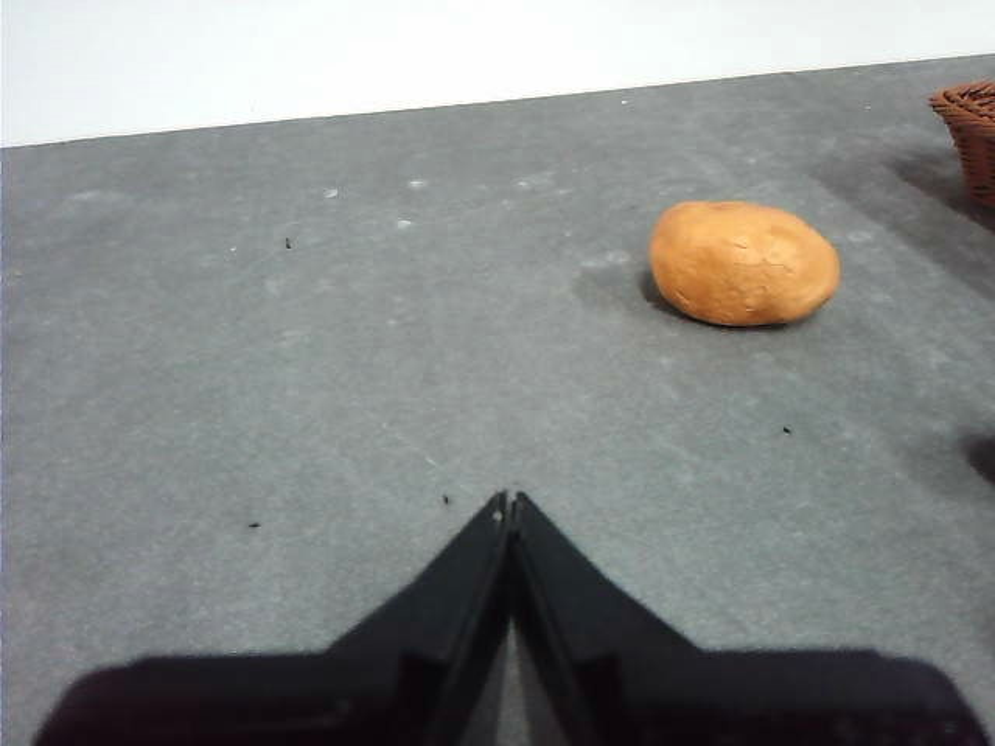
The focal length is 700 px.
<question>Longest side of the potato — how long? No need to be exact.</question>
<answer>9 cm</answer>
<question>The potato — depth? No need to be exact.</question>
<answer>34 cm</answer>
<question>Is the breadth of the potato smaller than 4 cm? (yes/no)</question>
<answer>no</answer>
